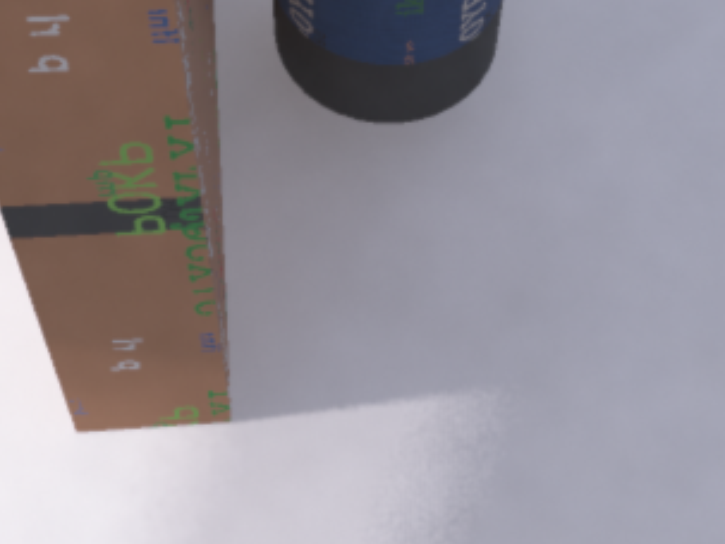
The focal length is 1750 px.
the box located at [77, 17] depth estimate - 15.7 inches
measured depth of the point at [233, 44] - 27.0 inches
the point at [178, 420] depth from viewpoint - 23.9 inches
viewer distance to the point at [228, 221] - 25.6 inches
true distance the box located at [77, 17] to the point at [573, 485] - 11.0 inches
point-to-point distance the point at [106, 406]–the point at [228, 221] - 3.7 inches
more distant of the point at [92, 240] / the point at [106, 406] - The point at [106, 406]
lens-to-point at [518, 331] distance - 24.8 inches
